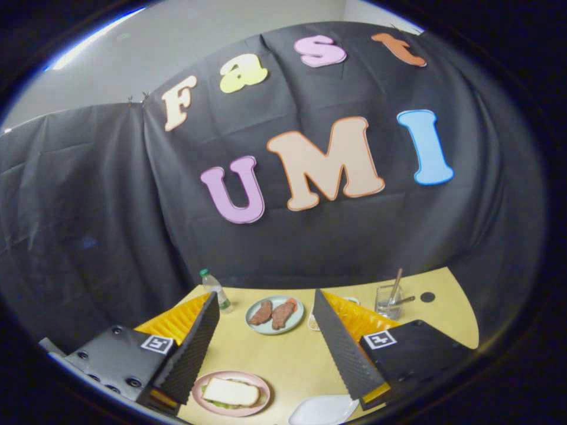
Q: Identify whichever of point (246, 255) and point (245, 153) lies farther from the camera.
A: Point (246, 255)
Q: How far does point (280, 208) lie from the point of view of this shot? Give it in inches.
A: 29.7 inches
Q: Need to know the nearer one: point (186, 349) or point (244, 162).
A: Point (186, 349)
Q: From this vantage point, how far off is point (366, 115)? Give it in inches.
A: 21.1 inches
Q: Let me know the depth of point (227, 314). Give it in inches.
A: 24.7 inches
